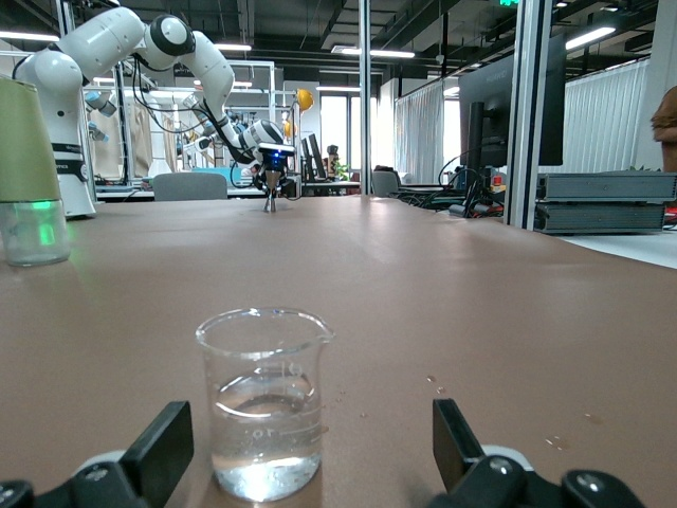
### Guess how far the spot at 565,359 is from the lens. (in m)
0.270 m

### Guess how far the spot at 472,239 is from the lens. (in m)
0.705 m

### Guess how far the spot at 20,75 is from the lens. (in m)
0.924 m

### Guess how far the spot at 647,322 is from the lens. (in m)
0.334 m

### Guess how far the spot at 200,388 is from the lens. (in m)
0.237 m

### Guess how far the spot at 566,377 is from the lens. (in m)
0.248 m

